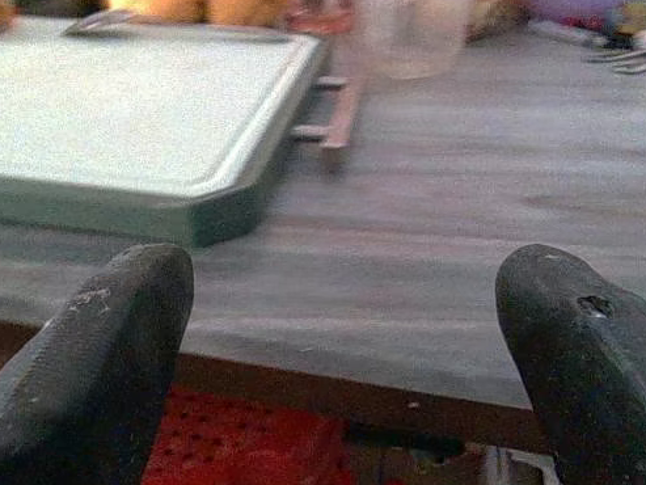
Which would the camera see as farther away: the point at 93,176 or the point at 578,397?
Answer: The point at 93,176
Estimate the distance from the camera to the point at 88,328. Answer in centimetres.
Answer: Roughly 6.6 cm
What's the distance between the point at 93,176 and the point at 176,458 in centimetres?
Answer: Roughly 27.8 cm
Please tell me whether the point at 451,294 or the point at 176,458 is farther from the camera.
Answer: The point at 176,458
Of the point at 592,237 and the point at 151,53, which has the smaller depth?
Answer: The point at 592,237
